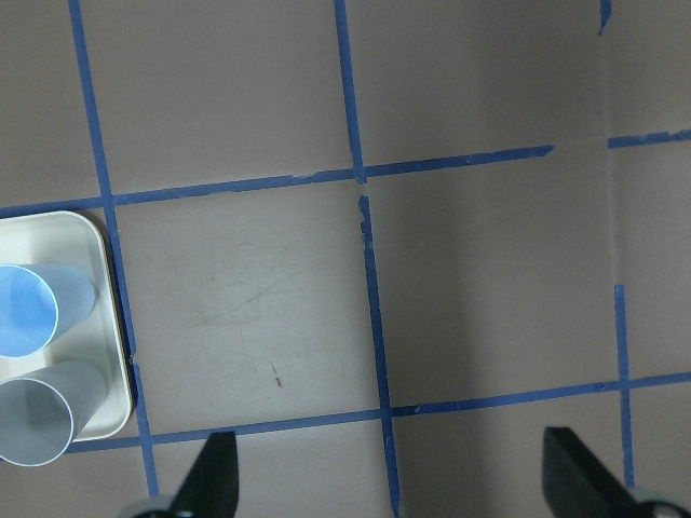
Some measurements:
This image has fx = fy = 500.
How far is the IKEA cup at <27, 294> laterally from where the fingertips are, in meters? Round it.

left by 0.31

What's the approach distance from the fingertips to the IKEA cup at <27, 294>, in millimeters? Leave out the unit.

294

